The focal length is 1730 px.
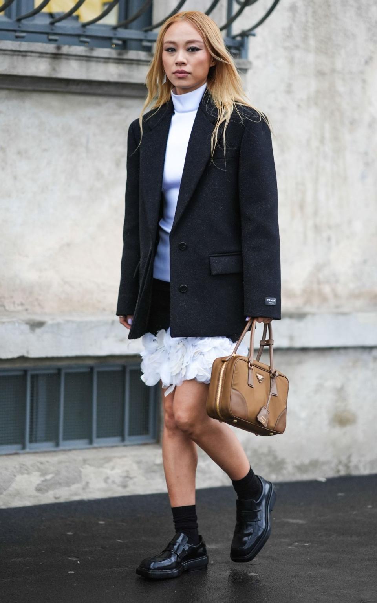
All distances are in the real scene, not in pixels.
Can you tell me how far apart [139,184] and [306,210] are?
342 cm

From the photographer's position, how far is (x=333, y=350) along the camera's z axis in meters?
10.5

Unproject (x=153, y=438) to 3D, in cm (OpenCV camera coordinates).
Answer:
(-20, 80, 1002)

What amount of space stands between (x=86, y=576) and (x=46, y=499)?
215 centimetres

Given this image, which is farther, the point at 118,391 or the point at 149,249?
the point at 118,391

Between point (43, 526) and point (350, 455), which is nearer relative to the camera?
point (43, 526)

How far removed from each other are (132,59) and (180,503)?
3161 millimetres

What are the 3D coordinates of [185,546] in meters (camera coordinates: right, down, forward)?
(-0.01, 1.00, 7.05)

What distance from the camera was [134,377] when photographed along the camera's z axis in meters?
9.98

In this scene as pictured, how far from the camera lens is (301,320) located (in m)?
10.2

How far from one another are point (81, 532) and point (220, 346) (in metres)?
1.88

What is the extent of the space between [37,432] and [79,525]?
101cm

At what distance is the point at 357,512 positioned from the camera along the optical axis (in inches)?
365

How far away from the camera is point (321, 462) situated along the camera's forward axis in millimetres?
10531

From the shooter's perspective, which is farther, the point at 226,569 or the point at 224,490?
the point at 224,490

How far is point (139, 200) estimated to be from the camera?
24.0 feet

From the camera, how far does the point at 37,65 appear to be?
9000 mm

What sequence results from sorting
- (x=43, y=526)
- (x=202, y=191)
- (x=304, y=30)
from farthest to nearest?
(x=304, y=30) → (x=43, y=526) → (x=202, y=191)

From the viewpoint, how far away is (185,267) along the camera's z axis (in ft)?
22.3

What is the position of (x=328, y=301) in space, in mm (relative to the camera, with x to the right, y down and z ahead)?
(867, 1, 10695)

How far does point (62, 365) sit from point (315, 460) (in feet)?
6.19

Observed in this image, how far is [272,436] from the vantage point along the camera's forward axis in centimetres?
1026

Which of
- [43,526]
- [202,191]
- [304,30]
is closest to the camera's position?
[202,191]
